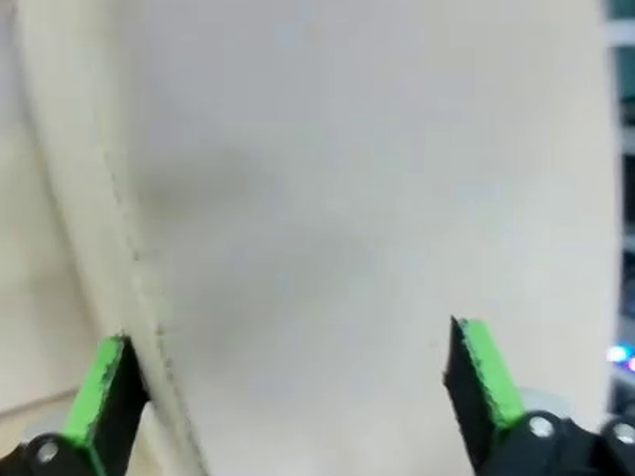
| further back: the spot at pixel (241, 384) or the spot at pixel (404, 344) | spot at pixel (404, 344) |
| the spot at pixel (228, 434) camera depth (centimetres) | 37 |
| further back: the spot at pixel (60, 401) or the spot at pixel (577, 145) | spot at pixel (577, 145) |
| range delta the spot at pixel (417, 266) minus the spot at pixel (266, 57) (centimetres) | 9 |
| the spot at pixel (241, 384) / the spot at pixel (60, 401) distance (centimetres) | 12 |
